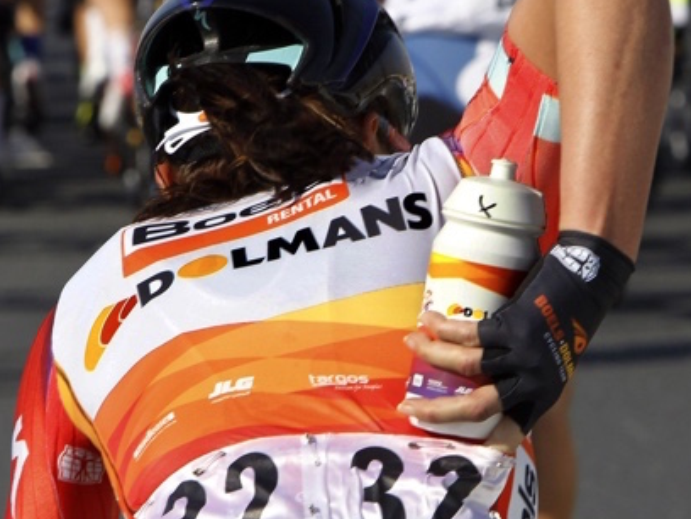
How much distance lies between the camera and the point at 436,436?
510cm

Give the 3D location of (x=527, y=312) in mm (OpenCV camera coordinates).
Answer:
(179, 52, 5169)

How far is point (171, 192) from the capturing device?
18.3ft

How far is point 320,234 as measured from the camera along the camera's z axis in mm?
5261

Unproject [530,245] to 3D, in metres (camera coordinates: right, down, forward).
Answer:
(0.18, -0.01, 5.22)

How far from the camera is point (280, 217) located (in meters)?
5.32

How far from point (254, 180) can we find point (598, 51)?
38 centimetres

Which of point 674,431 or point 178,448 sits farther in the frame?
point 674,431

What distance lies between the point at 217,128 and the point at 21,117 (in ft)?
84.9

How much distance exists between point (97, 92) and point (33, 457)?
23.9 metres

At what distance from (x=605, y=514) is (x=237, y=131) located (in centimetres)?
1075

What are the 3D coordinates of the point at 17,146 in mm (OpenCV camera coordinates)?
(-1899, -652, 30558)

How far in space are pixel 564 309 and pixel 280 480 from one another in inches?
16.6

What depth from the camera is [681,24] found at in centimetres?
2691

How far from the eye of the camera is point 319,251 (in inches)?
206

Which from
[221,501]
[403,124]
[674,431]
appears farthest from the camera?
[674,431]

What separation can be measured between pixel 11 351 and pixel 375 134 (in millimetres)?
15032

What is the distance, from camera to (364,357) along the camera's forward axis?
5.12 metres

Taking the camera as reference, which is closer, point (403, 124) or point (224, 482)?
point (224, 482)

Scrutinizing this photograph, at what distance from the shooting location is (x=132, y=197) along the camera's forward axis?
26.4 metres

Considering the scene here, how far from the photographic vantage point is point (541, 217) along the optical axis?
17.3ft

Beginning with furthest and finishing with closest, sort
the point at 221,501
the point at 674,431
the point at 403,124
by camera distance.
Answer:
the point at 674,431 → the point at 403,124 → the point at 221,501
